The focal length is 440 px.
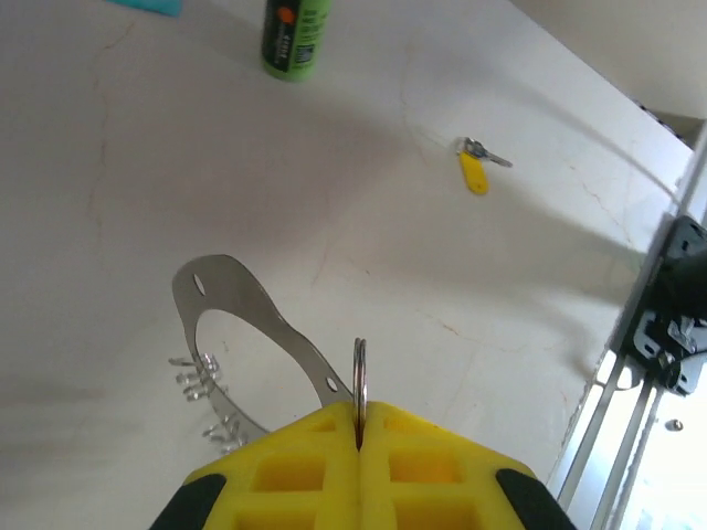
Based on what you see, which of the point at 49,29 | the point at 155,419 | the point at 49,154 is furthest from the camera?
the point at 49,29

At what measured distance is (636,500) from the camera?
31.8cm

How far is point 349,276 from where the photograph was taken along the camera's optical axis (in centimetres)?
32.6

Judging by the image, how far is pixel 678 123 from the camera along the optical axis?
0.599 m

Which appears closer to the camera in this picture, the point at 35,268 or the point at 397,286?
the point at 35,268

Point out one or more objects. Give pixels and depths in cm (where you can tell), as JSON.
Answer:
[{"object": "keyring", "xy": [239, 301]}, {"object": "small round ring", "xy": [360, 370]}, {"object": "yellow key", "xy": [474, 172], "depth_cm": 40.7}]

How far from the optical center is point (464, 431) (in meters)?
0.302

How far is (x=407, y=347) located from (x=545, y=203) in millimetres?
216

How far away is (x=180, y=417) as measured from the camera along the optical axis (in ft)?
0.837

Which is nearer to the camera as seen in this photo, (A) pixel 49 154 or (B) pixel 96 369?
(B) pixel 96 369

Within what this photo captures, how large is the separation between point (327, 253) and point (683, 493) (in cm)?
33.0

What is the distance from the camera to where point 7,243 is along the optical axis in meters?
0.267

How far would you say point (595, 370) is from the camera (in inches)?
14.05

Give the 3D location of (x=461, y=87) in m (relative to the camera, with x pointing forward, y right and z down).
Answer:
(0.456, 0.113, -0.186)

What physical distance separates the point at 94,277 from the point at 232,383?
11.1cm

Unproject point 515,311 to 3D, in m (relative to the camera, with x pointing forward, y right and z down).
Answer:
(0.356, 0.133, 0.039)

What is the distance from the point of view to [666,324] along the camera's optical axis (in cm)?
38.9
